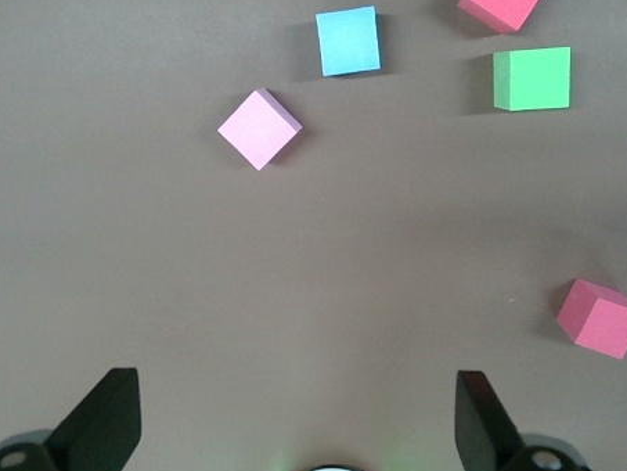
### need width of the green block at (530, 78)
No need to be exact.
~74mm

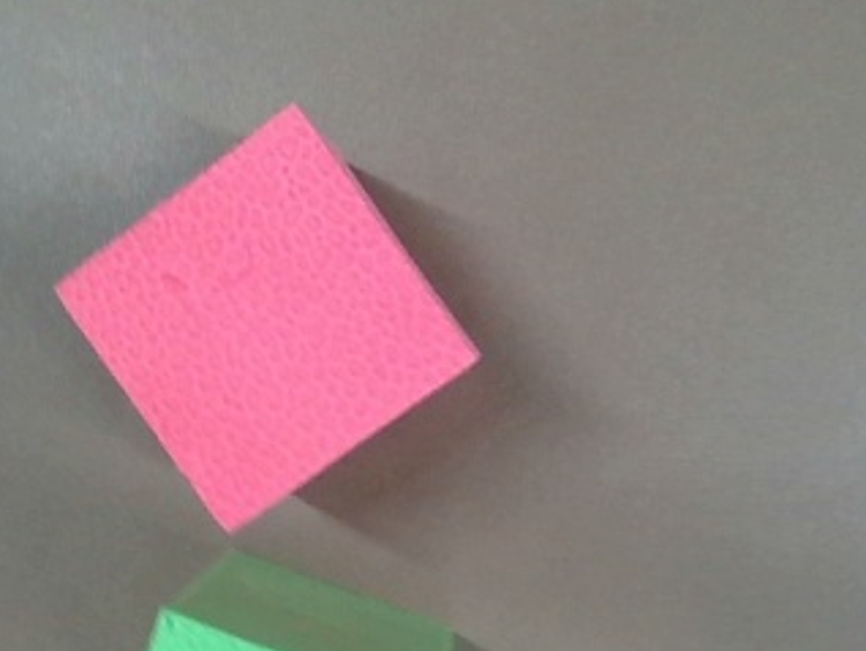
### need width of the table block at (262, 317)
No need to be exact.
~60mm

